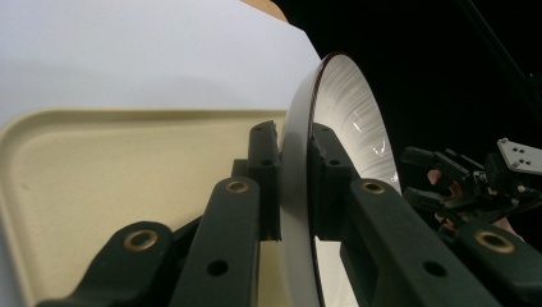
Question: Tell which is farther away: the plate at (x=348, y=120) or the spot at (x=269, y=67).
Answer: spot at (x=269, y=67)

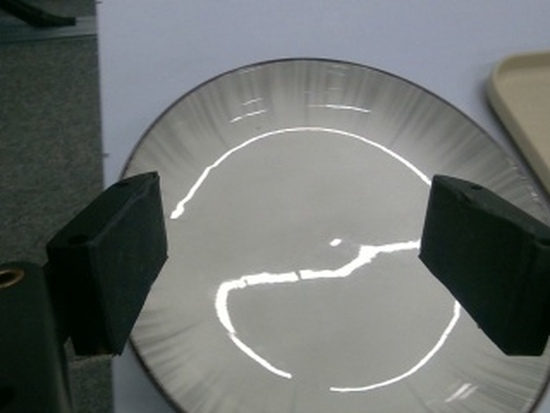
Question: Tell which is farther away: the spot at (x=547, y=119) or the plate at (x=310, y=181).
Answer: spot at (x=547, y=119)

